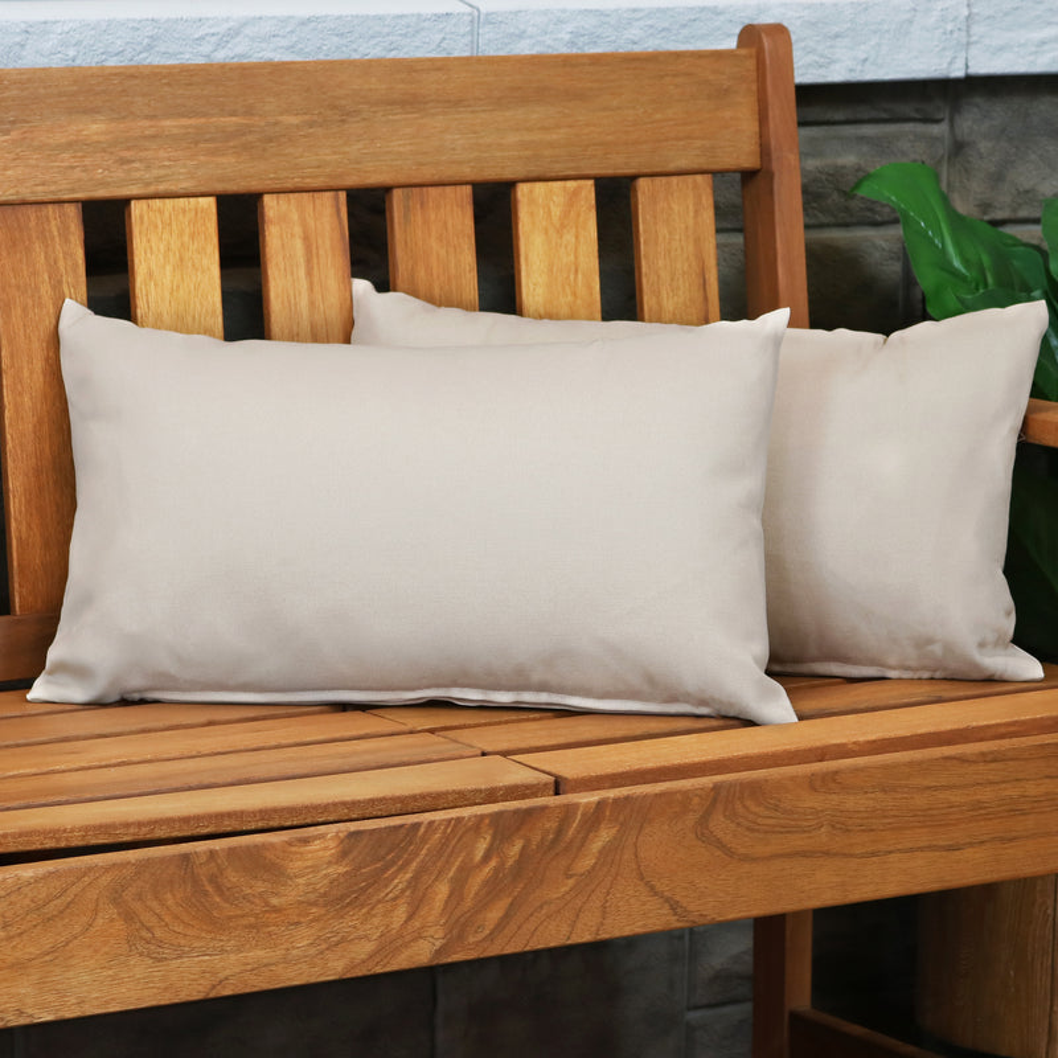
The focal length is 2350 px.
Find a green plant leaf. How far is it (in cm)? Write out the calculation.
Location: (952, 241)
Edges: (868, 173), (1026, 299)
Apparent size = sqrt((1026 - 868)**2 + (299 - 173)**2) = 202 px
Physical size ~ 16.2 cm
Distance = focal length * physical size / apparent size = 2350 * 16.2 / 202 = 188.5 cm
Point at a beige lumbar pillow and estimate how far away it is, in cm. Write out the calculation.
Location: (417, 520)
Edges: (78, 520), (761, 530)
Apparent size = sqrt((761 - 78)**2 + (530 - 520)**2) = 683 px
Physical size ~ 46.7 cm
Distance = focal length * physical size / apparent size = 2350 * 46.7 / 683 = 160.7 cm
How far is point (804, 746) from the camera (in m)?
1.547
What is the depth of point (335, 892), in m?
1.429
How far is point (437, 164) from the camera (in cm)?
183.9
